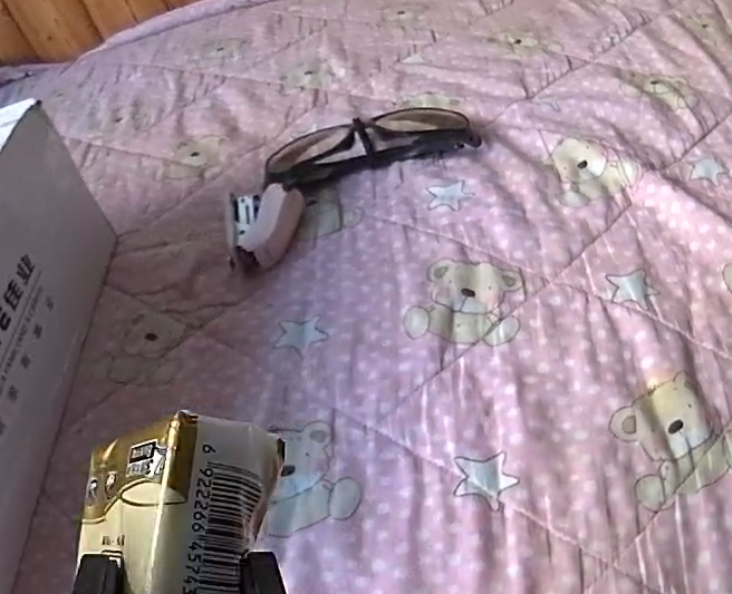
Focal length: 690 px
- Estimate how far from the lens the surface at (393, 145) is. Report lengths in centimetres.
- From where the picture was taken, the surface at (393, 145) is about 44.0 centimetres away.
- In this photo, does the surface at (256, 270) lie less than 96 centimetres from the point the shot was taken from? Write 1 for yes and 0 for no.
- 1
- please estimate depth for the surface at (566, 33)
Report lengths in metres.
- From the viewpoint of this photo, the surface at (566, 33) is 0.534 metres away.
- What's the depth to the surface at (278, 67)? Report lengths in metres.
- The distance between the lens and the surface at (278, 67) is 0.583 metres.
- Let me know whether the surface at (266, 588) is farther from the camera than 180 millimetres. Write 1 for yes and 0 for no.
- 0
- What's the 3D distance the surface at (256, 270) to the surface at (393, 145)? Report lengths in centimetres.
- The straight-line distance between the surface at (256, 270) and the surface at (393, 145) is 12.4 centimetres.
